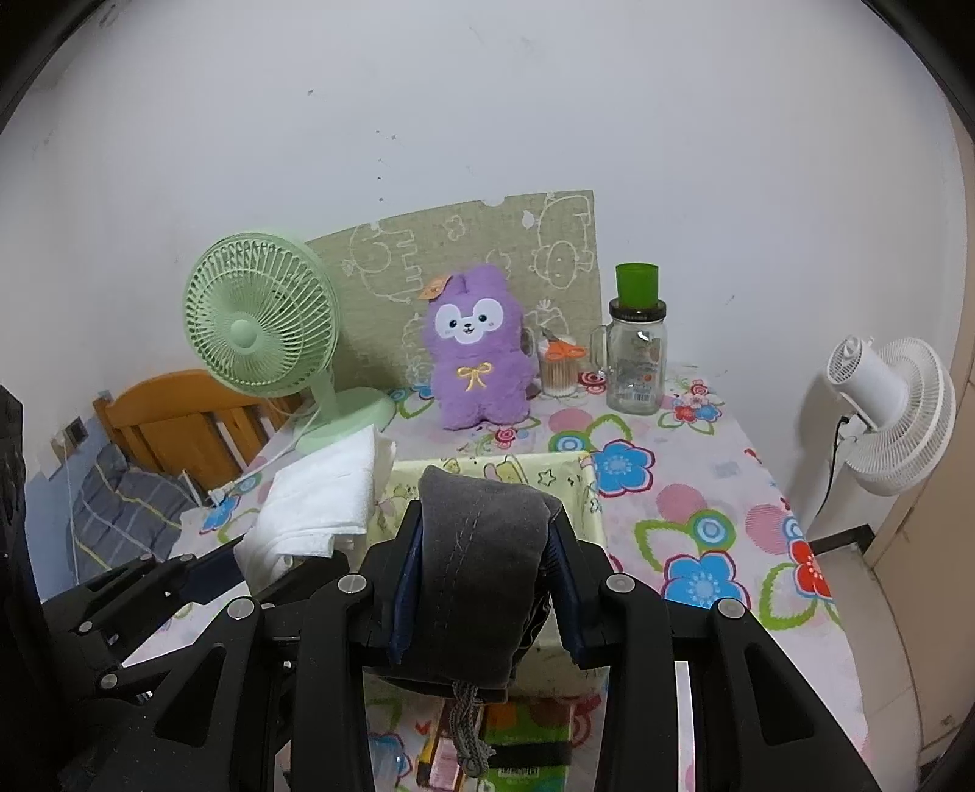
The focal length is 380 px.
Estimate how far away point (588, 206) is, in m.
0.450
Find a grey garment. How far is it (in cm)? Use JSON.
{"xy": [485, 532], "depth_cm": 9.5}
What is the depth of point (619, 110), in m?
0.363
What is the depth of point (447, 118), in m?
0.397
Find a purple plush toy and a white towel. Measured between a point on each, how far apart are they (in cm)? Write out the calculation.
Purple plush toy: at (472, 334), depth ≈ 46.7 cm
White towel: at (320, 499), depth ≈ 12.7 cm
Offset in the image plane ≈ 14.3 cm
Depth offset = 46.7 − 12.7 = 34.0 cm
Total distance = √(offset in the image plane² + depth offset²) = √(14.3² + 34.0²) = 36.9 cm
